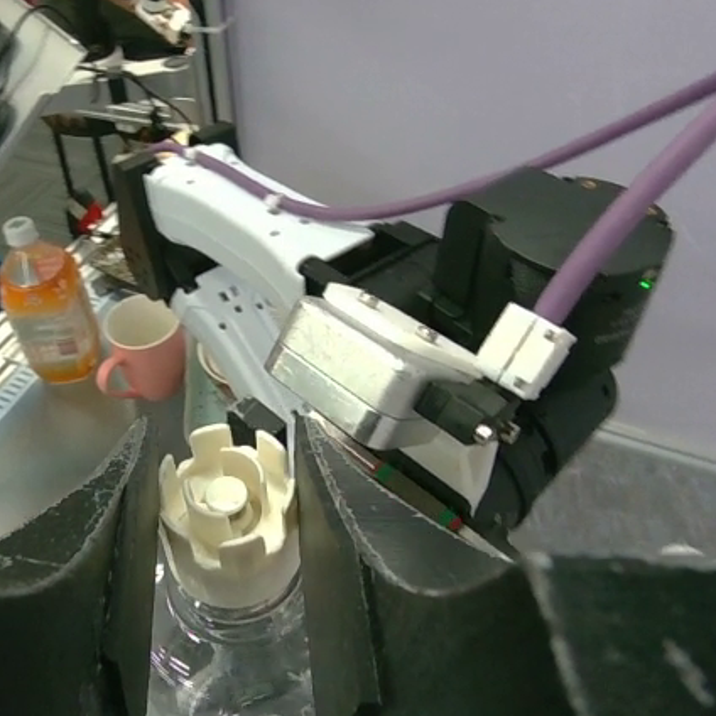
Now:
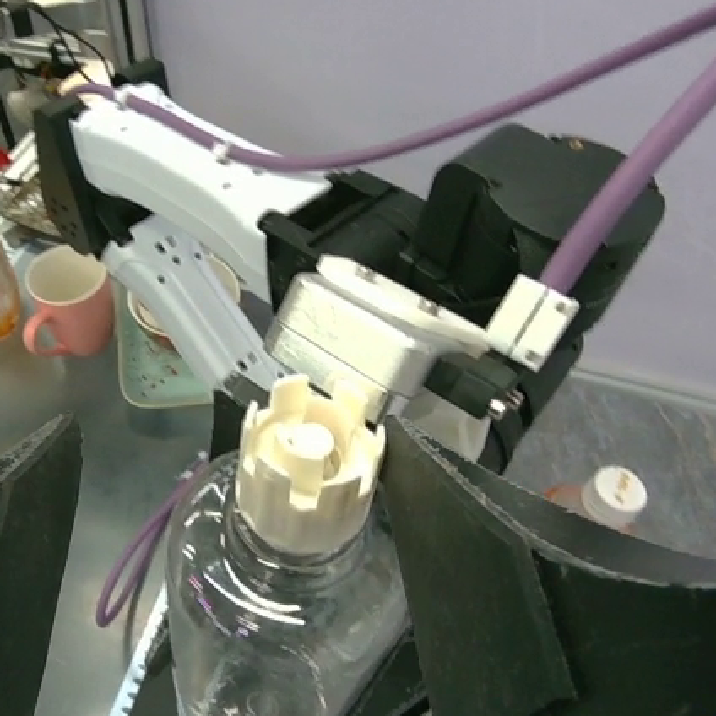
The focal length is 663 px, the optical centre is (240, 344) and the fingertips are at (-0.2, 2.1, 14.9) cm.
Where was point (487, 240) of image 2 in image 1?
[493, 274]
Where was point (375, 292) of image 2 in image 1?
[374, 317]
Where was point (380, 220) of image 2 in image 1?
[415, 267]
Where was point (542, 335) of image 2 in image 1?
[531, 362]
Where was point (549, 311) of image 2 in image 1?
[538, 339]
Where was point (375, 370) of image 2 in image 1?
[364, 390]
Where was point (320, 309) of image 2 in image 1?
[316, 329]
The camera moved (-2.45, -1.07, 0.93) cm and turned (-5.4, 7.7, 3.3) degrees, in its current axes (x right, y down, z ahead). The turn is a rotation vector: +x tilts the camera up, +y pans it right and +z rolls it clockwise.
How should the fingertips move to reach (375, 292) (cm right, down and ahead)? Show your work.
Same point in image 1: (374, 317)
Lens distortion: small
Corrected for the turn = (374, 317) rotated by (5.4, -7.7, -3.3) degrees = (280, 250)
Shift in x = 280 - 375 = -95 px
Pixels from centre = 280 - 240 = 40 px
Depth = (focal length * move right - pixels from centre * move ahead) / shift = (663 * (-2.45) - 40 * 0.93) / (-95) = (-1624.35 - 37.2) / (-95) = -1661.55 / (-95) = 17.5 cm
Right of the camera = (x - centre x) * depth / focal length = (375 - 240) * 17.5 / 663 = 3.6 cm
Down from the camera = (y - centre y) * depth / focal length = (292 - 344) * 17.5 / 663 = -1.4 cm
From the fingertips = (right, down, depth) - fingertips = (3.6, -1.4, 17.5) - (-0.2, 2.1, 14.9) = (3.8, -3.5, 2.6) cm
Between the fingers? no
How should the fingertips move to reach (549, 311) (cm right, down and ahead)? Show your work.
Same point in image 1: (538, 339)
Lens distortion: small
Corrected for the turn = (538, 339) rotated by (5.4, -7.7, -3.3) degrees = (435, 264)
Shift in x = 435 - 549 = -114 px
Pixels from centre = 435 - 240 = 195 px
Depth = (focal length * move right - pixels from centre * move ahead) / shift = (663 * (-2.45) - 195 * 0.93) / (-114) = (-1624.35 - 181.35) / (-114) = -1805.7 / (-114) = 15.8 cm
Right of the camera = (x - centre x) * depth / focal length = (549 - 240) * 15.8 / 663 = 7.4 cm
Down from the camera = (y - centre y) * depth / focal length = (311 - 344) * 15.8 / 663 = -0.8 cm
From the fingertips = (right, down, depth) - fingertips = (7.4, -0.8, 15.8) - (-0.2, 2.1, 14.9) = (7.6, -2.9, 0.9) cm
Between the fingers? no
